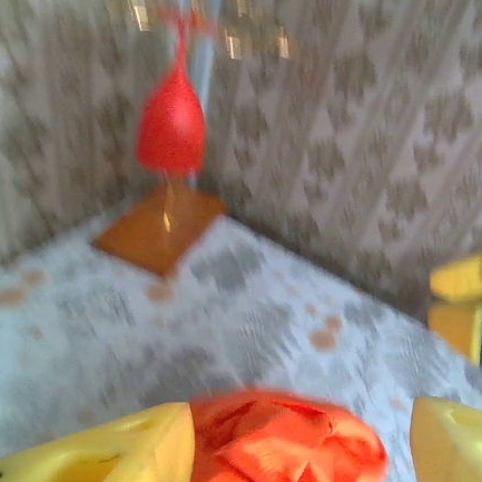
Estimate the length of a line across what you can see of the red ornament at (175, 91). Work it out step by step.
Real size ≈ 16.8 cm
Edge pixels: (168, 175), (182, 22)
Size in the image = √((182 − 168)² + (175 − 22)²) = 154 px
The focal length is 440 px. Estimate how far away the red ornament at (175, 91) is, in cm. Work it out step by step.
Depth = focal length × real size / size in the image = 440 × 16.8 / 154 = 48.0 cm
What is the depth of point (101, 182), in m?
0.67
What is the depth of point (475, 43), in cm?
52.0
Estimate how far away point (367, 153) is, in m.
0.65
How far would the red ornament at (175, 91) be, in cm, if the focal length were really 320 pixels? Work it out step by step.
Depth = focal length × real size / size in the image = 320 × 16.8 / 154 = 34.9 cm
